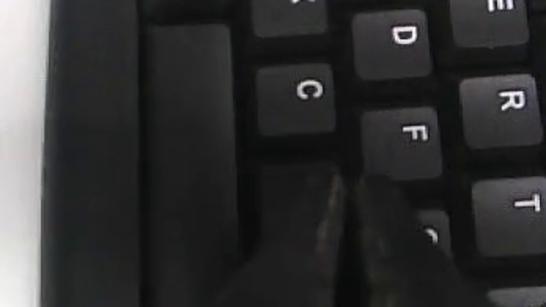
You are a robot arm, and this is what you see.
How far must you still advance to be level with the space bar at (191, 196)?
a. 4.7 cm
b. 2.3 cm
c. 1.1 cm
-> b. 2.3 cm
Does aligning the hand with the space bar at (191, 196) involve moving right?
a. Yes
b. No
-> b. No
